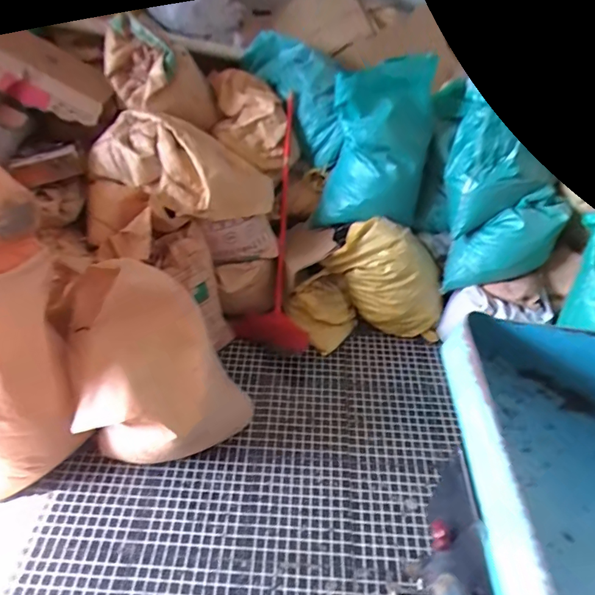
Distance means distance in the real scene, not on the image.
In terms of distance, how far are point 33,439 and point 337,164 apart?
1.305 m

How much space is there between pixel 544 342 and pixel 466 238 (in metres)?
1.150

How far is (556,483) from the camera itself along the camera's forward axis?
43.5cm

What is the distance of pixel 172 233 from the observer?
1.468 m

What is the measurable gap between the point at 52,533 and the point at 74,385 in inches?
18.19

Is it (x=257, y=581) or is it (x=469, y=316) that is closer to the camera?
(x=469, y=316)

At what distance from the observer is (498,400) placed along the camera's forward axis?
0.485 meters

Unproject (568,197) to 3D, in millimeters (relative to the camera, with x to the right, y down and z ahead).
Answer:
(910, -337, 1466)

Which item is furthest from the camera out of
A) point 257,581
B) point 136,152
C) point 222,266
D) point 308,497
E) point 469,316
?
point 222,266

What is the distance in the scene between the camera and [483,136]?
138.2 cm

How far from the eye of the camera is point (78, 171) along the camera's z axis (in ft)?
4.814

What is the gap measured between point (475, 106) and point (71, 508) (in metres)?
1.705

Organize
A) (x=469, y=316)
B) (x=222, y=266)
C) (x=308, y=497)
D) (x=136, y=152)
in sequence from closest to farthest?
(x=469, y=316)
(x=308, y=497)
(x=136, y=152)
(x=222, y=266)

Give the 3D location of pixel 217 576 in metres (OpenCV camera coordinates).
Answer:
(-0.211, 0.735, 1.151)

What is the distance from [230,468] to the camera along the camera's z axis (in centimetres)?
136.7

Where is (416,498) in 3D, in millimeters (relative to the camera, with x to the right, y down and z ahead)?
(355, 601, 1307)

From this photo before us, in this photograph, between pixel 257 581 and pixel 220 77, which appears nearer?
pixel 257 581

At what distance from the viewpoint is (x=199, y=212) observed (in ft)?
4.750

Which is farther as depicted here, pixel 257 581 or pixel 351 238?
pixel 351 238

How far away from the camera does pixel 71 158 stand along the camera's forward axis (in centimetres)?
143.0

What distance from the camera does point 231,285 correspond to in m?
1.628

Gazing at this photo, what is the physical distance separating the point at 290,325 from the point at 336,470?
0.568 metres

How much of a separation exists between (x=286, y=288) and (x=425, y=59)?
0.902 m
